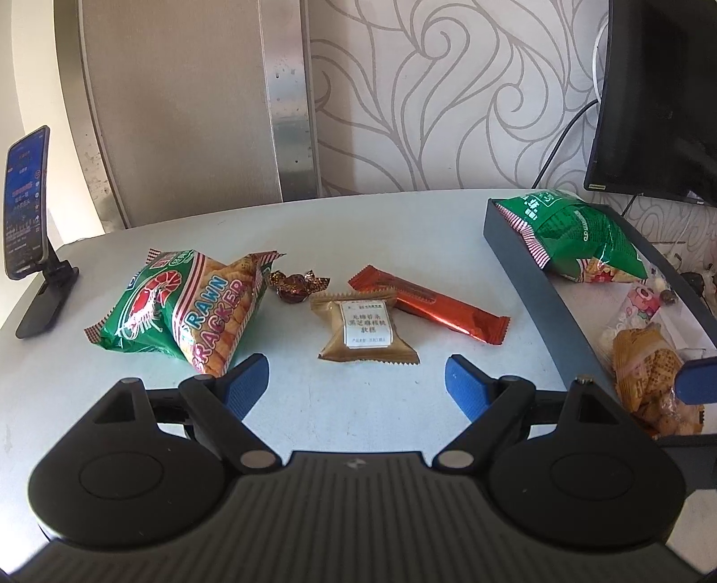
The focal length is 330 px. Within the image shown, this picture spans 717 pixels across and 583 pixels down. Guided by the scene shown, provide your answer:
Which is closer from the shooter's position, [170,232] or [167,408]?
[167,408]

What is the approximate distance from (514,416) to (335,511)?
0.05 meters

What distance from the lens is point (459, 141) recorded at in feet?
1.59

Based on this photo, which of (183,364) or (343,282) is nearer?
(183,364)

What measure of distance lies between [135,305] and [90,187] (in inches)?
16.28

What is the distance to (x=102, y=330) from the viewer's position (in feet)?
0.59

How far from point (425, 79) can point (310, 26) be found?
185 millimetres

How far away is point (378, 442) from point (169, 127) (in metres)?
0.47

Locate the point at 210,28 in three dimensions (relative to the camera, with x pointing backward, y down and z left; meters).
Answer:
(-0.306, -0.324, 0.189)

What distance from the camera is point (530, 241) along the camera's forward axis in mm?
237

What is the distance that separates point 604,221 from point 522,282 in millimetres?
92

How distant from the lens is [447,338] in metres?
0.23

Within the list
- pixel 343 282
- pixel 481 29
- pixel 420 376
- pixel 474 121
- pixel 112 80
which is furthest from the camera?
pixel 474 121

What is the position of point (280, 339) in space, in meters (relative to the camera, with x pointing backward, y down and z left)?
(-0.230, 0.041, 0.054)

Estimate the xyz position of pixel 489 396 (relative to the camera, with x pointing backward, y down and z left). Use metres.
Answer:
(-0.099, 0.037, -0.043)

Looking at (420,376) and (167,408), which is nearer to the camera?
(167,408)

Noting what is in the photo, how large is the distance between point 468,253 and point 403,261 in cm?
6.3

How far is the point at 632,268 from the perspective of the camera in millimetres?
217

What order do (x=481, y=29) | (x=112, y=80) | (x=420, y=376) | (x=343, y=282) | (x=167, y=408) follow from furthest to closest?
(x=481, y=29) > (x=112, y=80) > (x=343, y=282) > (x=420, y=376) > (x=167, y=408)

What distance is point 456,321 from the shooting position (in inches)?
8.73

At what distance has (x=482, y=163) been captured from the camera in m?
0.51

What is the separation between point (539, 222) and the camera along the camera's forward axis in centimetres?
24.4

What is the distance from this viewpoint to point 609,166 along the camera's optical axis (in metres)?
0.43
